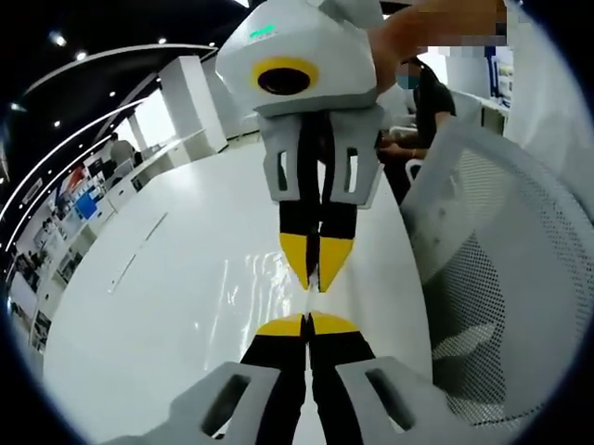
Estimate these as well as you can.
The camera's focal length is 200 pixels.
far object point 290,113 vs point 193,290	point 193,290
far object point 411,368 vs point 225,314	point 225,314
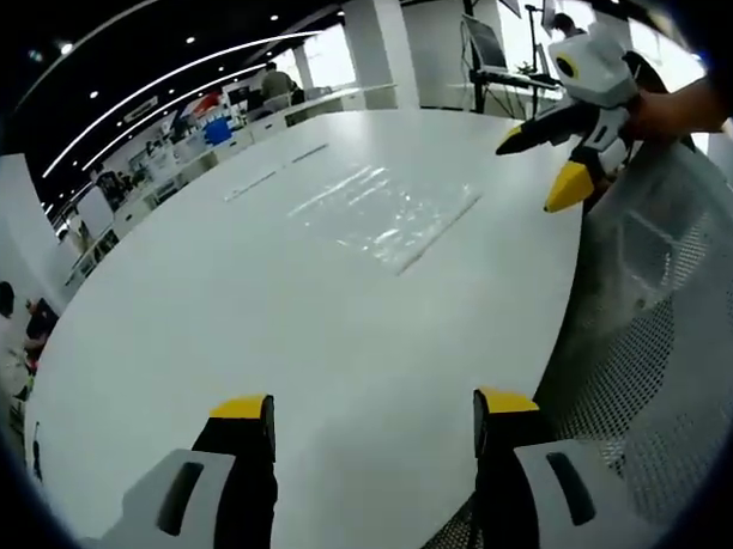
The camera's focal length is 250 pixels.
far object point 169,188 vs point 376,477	point 169,188
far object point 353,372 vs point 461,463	point 353,372
